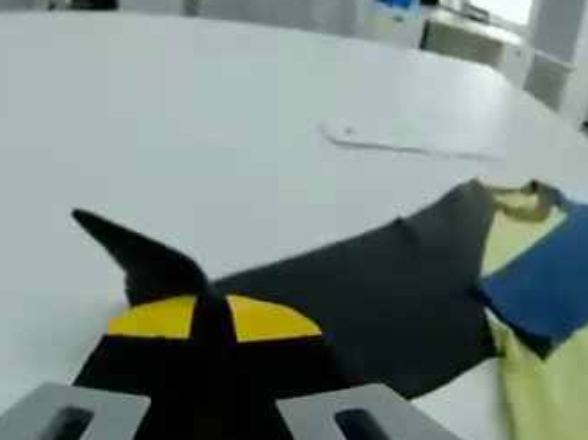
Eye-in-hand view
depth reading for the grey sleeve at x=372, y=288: 0.257 m
